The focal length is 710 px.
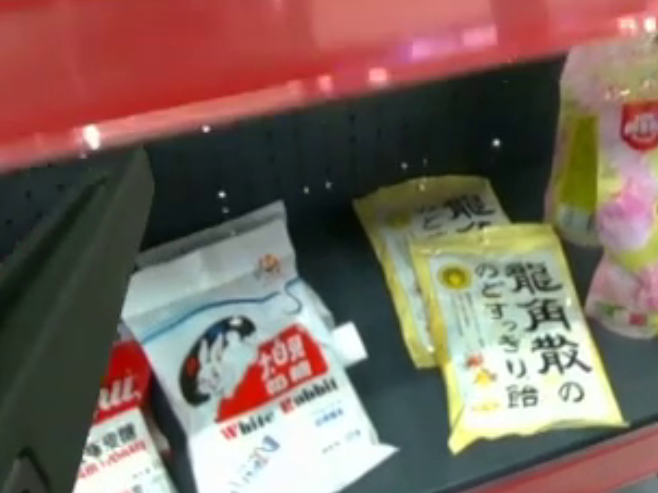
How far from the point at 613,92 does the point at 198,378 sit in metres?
0.372

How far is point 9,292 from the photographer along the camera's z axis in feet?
0.309

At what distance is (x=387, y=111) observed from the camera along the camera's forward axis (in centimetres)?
62.9

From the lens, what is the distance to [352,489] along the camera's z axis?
512 mm

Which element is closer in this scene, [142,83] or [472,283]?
[142,83]

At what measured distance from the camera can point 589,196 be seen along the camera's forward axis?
23.16 inches

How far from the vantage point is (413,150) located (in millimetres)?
667

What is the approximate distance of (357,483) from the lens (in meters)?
0.514

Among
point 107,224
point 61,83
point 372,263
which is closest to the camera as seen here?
point 107,224

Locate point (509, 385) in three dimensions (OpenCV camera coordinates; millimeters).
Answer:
(135, 104, 531)

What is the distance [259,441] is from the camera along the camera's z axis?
0.508 meters

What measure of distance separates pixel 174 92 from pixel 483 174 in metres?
0.560

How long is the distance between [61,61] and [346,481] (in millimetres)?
402

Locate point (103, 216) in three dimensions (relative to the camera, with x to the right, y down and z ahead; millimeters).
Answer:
(-34, -5, 110)

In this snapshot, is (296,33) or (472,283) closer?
(296,33)

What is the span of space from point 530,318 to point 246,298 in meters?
0.227

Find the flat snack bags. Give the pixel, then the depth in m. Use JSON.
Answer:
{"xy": [520, 335], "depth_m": 0.557}

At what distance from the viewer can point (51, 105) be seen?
177 mm
